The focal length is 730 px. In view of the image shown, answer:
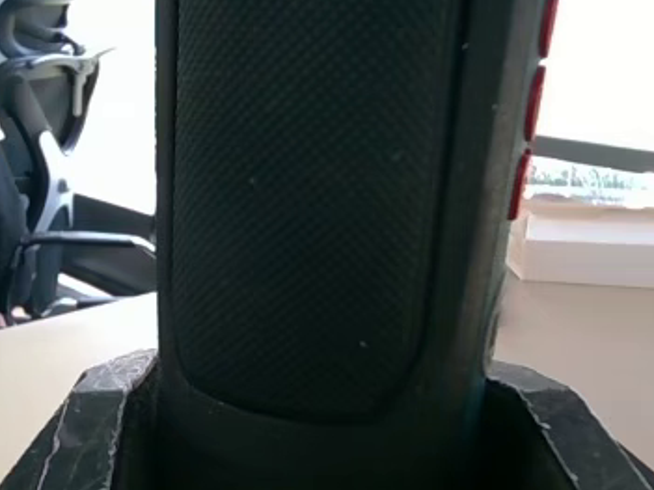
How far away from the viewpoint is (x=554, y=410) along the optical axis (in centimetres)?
7.3

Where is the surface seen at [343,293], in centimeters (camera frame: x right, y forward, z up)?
(0.1, 6.2, -0.4)

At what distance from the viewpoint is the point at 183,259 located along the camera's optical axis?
65mm

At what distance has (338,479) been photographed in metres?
0.067

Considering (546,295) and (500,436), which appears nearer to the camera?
(500,436)

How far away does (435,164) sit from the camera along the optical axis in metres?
0.061

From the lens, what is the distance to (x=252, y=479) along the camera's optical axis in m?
0.068

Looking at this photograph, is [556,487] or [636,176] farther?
[636,176]

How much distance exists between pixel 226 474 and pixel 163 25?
4.2cm

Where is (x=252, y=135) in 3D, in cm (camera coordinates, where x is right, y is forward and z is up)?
(-0.6, 6.1, 0.9)

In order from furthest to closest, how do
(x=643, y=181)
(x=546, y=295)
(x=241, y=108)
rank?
1. (x=643, y=181)
2. (x=546, y=295)
3. (x=241, y=108)

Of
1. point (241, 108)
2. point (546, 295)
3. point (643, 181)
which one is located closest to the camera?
point (241, 108)

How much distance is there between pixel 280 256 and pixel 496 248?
0.020 metres

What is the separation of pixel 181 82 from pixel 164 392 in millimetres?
30

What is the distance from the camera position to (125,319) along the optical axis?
647 millimetres

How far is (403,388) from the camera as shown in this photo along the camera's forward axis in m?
0.066

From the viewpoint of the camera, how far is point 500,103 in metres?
0.062

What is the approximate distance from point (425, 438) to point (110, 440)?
0.029m

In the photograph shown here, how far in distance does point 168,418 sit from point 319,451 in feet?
0.053

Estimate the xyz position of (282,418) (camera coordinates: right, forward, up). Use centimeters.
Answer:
(-0.4, 6.6, -1.6)

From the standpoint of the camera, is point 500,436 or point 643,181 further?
point 643,181

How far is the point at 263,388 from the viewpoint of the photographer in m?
0.065

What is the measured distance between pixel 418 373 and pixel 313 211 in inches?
0.69
